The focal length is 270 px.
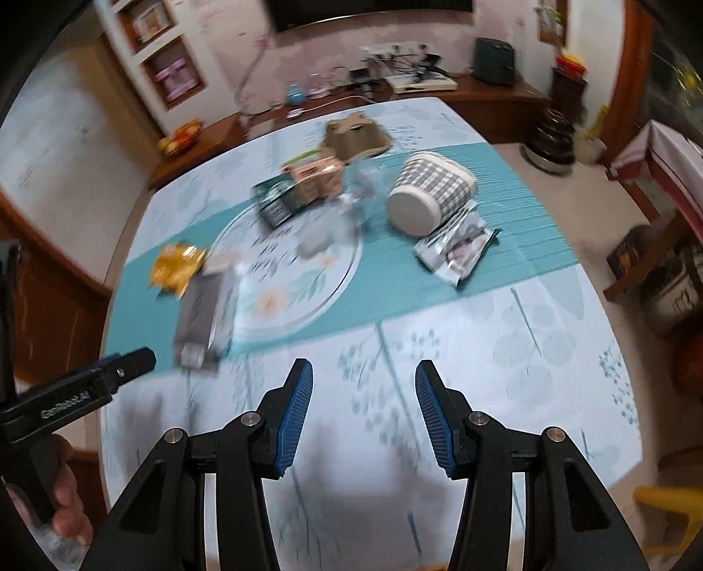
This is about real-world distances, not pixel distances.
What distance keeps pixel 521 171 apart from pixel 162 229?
66.93 inches

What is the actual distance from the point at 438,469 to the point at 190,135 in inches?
64.57

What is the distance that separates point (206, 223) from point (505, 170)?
1.502 ft

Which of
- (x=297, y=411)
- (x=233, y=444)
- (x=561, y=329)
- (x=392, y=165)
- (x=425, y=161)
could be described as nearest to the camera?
(x=233, y=444)

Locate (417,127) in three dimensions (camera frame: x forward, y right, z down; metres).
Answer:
(0.392, 0.096, -0.298)

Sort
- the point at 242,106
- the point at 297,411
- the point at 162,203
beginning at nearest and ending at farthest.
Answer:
the point at 297,411 < the point at 162,203 < the point at 242,106

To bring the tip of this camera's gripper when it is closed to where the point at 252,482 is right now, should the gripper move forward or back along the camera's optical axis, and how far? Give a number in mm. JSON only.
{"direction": "back", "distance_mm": 78}

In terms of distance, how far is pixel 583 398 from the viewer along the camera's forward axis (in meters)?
0.173

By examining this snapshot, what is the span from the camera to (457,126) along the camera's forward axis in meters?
0.385

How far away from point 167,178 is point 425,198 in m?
1.411

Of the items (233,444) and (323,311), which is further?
(323,311)

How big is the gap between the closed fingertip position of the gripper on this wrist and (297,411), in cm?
4.5

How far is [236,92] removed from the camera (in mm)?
1124

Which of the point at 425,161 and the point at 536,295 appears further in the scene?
the point at 425,161

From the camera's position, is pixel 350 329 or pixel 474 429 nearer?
pixel 474 429

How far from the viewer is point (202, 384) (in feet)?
0.754

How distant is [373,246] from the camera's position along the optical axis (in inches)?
10.81

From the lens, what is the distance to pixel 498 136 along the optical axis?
4.421 feet

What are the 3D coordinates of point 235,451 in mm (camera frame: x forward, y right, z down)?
(61, -36, 43)

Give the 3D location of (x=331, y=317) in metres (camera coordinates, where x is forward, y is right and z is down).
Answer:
(0.245, -0.028, 0.017)

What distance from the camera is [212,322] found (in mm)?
247

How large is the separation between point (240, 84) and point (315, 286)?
166.8cm

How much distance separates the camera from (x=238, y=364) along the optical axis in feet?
0.771

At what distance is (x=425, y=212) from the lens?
24.8 cm

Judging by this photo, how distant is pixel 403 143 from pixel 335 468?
433 millimetres

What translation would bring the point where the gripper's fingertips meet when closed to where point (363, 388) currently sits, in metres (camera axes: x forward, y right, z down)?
(0.083, 0.000, 0.037)

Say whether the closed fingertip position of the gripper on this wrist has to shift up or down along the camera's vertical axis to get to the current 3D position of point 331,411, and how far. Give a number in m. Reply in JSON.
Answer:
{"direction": "down", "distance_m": 0.056}
